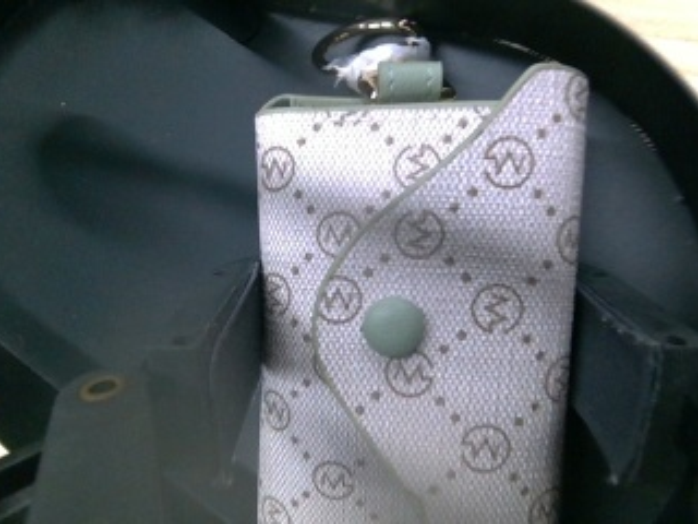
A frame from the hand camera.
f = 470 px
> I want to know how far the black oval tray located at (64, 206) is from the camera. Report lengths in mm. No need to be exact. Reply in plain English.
The distance between the lens and the black oval tray located at (64, 206) is 180 millimeters.
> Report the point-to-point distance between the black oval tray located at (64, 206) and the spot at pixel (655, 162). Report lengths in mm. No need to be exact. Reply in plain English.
The estimated distance from the spot at pixel (655, 162) to the black oval tray located at (64, 206) is 191 millimeters.
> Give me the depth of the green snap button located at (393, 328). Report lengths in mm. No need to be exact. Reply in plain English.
The estimated depth of the green snap button located at (393, 328) from the camera is 80 millimeters.
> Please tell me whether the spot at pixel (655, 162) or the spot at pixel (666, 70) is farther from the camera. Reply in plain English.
Measured from the camera, the farther of the spot at pixel (655, 162) and the spot at pixel (666, 70) is the spot at pixel (655, 162).
